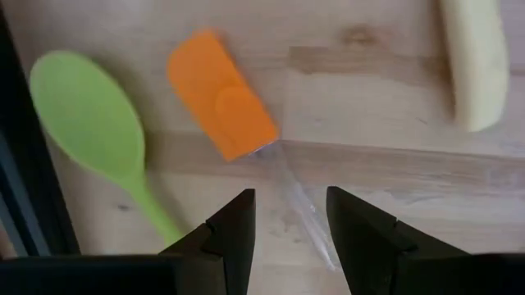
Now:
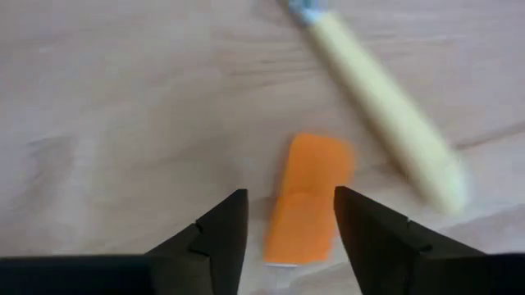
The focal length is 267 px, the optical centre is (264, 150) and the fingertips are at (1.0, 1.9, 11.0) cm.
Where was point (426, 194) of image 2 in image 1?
[462, 105]
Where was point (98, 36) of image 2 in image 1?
out of view
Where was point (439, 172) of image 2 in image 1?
[486, 79]
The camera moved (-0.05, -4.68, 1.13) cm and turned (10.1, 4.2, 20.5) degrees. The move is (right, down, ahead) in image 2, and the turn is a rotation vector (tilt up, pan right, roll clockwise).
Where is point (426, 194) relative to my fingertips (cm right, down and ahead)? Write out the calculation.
In image 1: (462, 105)
Lens distortion: small
Corrected for the turn = (462, 105) rotated by (-10.1, -4.2, -20.5) degrees = (410, 95)
Shift in y = 95 - 194 = -99 px
Pixels from centre = 95 - 150 = -55 px
Depth = (focal length * move down - pixels from centre * move ahead) / shift = (267 * (-4.68) - (-55) * 1.13) / (-99) = (-1249.56 - (-62.15)) / (-99) = -1187.41 / (-99) = 12.0 cm
Right of the camera = (x - centre x) * depth / focal length = (426 - 264) * 12.0 / 267 = 7.3 cm
Down from the camera = (y - centre y) * depth / focal length = (194 - 150) * 12.0 / 267 = 2.0 cm
Offset = (right, down, depth) - fingertips = (7.3, 2.0, 12.0) - (1.0, 1.9, 11.0) = (6.3, 0.1, 1.0) cm
Between the fingers? no
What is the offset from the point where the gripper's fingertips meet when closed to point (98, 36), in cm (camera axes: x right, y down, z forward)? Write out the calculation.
In image 1: out of view, so can't triangulate
Depth: about 9.4 cm
Right of the camera = (x - centre x) * depth / focal length = (98 - 264) * 9.4 / 267 = -5.8 cm
Down from the camera = (y - centre y) * depth / focal length = (36 - 150) * 9.4 / 267 = -4.0 cm
Offset = (right, down, depth) - fingertips = (-5.8, -4.0, 9.4) - (1.0, 1.9, 11.0) = (-6.8, -5.9, -1.6) cm
Between the fingers? no
